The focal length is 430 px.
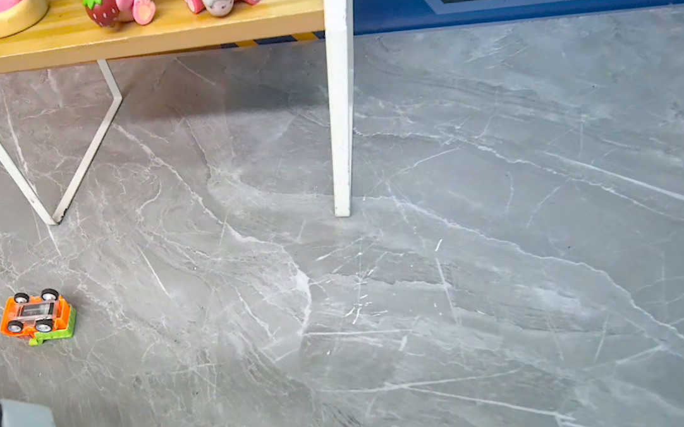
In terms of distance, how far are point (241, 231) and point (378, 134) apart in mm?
163

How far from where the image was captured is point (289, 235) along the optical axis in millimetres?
360

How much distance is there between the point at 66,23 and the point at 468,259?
13.08 inches

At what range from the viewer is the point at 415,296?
0.323 meters

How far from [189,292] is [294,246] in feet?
0.306

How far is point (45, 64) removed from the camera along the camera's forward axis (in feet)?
0.850

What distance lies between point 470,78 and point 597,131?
0.390 ft

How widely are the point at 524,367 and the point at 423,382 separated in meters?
0.059

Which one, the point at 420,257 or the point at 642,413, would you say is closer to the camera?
the point at 642,413

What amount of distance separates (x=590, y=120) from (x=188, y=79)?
16.18 inches

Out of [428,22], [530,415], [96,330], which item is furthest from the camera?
[428,22]

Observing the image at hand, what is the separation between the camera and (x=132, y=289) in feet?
1.058

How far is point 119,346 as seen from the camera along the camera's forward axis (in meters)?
0.290

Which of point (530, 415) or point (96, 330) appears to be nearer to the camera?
point (530, 415)

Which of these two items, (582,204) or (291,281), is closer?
(291,281)

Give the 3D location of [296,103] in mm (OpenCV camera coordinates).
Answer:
(-54, -111, 477)

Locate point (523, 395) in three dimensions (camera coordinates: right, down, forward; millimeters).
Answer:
(101, 102, 281)

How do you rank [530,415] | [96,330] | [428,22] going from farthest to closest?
[428,22] > [96,330] > [530,415]

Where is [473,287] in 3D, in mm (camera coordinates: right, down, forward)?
(85, 50, 329)

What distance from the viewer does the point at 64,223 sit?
1.215ft

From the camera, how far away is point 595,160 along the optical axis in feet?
1.334

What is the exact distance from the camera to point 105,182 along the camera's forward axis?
406mm

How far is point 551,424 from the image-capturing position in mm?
271
